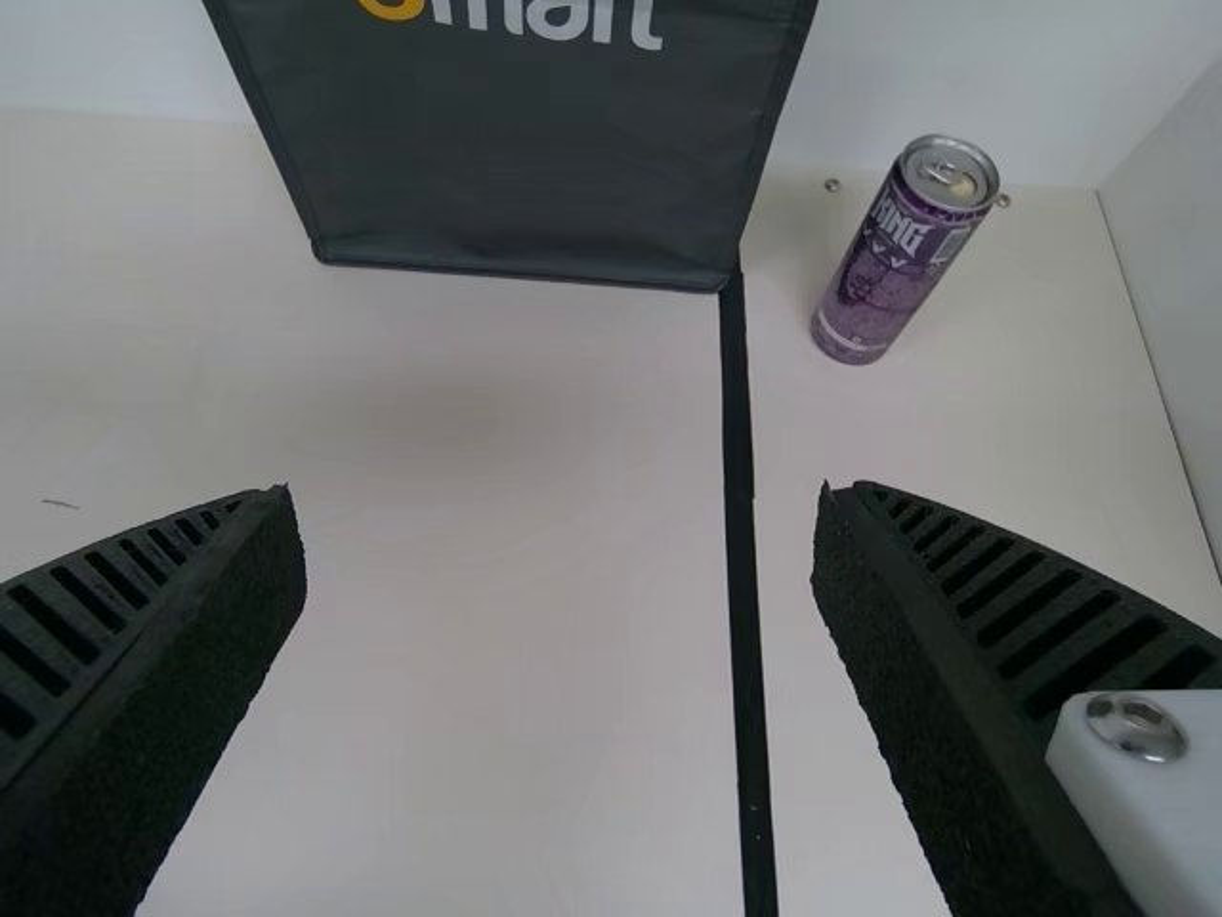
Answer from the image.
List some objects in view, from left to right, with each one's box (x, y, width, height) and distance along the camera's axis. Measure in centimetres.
- dark gray fabric box: [204, 0, 611, 290], 43.4 cm
- purple beverage can: [811, 136, 190, 229], 40.5 cm

